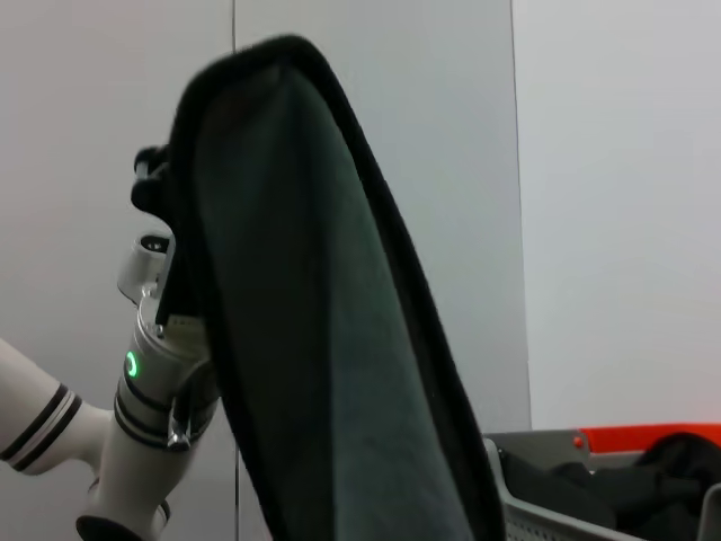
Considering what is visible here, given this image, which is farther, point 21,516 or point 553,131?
point 553,131

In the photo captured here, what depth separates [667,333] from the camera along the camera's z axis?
681 millimetres

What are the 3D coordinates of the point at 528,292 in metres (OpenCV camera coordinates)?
(0.215, 0.027, 0.913)

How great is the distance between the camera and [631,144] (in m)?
0.74

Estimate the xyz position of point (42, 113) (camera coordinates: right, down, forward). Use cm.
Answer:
(-35.1, -17.1, 74.2)

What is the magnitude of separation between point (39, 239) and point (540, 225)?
0.60 meters

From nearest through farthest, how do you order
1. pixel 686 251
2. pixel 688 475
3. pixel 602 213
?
pixel 688 475 < pixel 686 251 < pixel 602 213

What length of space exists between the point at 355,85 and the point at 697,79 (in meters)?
0.40

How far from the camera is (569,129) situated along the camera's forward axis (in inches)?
33.08

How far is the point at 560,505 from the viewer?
43.2 centimetres

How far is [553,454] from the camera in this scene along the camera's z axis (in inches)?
22.95

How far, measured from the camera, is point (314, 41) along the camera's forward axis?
86.2 cm

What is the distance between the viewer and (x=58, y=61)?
0.75 meters

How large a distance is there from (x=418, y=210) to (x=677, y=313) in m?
0.35

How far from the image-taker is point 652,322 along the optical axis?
0.70m

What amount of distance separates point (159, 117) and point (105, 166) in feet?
0.27

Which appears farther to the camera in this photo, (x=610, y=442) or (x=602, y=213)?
(x=602, y=213)

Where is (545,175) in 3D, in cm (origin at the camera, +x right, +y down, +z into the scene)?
(23.0, -12.6, 88.5)

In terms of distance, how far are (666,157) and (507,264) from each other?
11.10 inches

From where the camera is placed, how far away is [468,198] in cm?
92.2

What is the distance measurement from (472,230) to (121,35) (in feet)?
1.61

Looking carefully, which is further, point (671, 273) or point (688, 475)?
point (671, 273)

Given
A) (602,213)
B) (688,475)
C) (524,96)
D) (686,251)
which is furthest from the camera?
(524,96)
